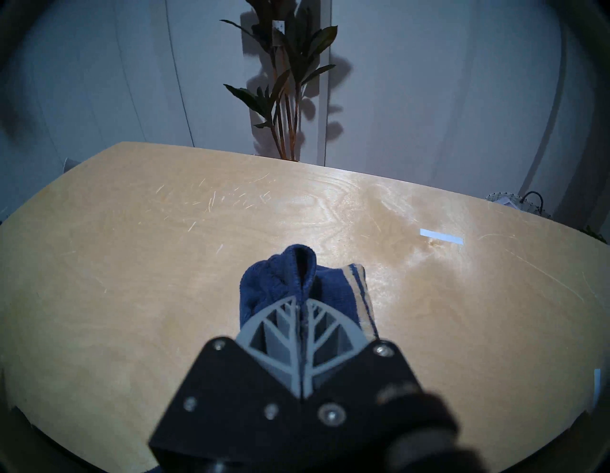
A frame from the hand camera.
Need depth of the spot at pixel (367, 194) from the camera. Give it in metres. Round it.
0.3
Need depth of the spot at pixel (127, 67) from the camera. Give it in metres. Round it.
1.6
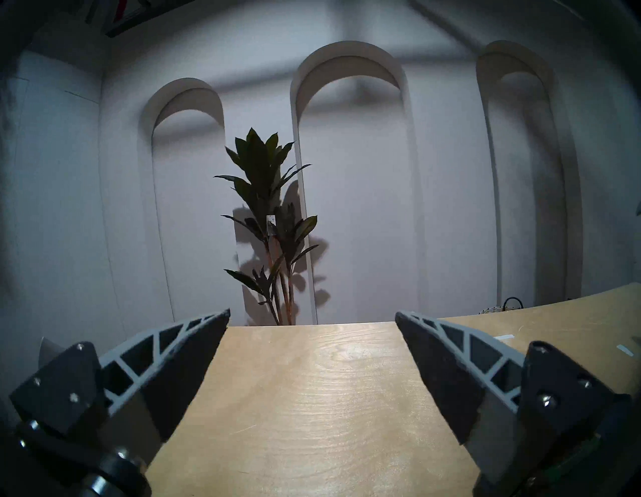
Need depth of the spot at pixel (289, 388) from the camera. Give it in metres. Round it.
0.3
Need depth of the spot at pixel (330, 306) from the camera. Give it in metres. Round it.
1.9
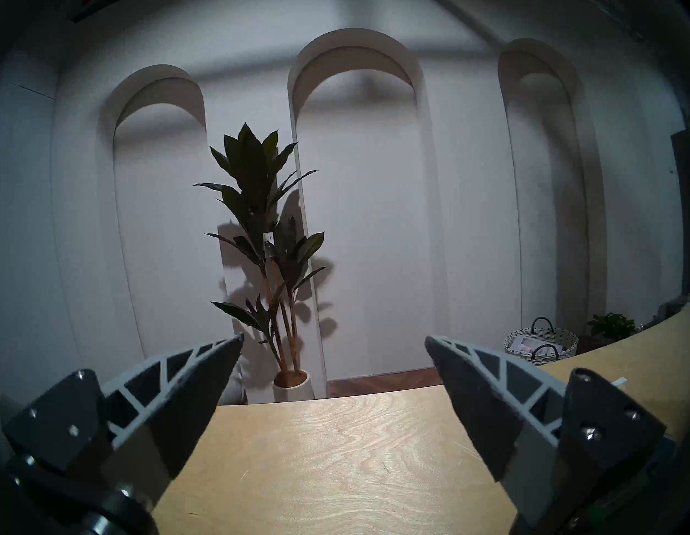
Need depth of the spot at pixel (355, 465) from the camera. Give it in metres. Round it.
0.3
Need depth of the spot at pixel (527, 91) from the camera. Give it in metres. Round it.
1.7
